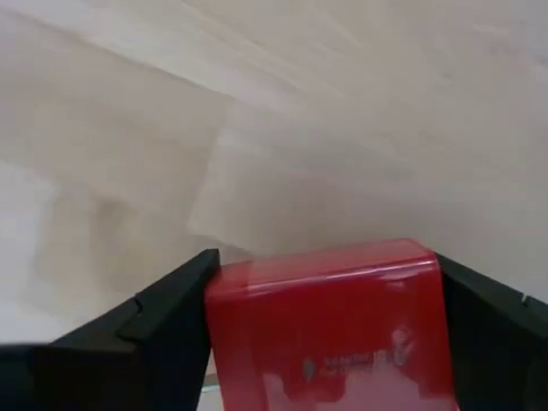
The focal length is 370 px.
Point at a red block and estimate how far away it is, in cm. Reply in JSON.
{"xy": [327, 317], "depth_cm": 8.1}
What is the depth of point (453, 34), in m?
0.119
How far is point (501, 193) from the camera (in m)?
0.123
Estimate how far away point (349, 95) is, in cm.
12.3
